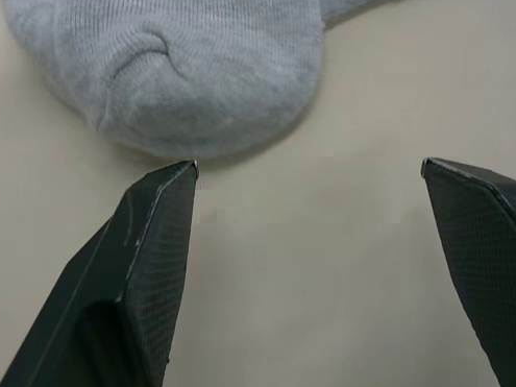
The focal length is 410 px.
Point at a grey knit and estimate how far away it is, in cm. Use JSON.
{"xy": [175, 25], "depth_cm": 10.8}
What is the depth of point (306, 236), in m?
0.106
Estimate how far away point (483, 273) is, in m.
0.074
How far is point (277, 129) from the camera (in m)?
0.116
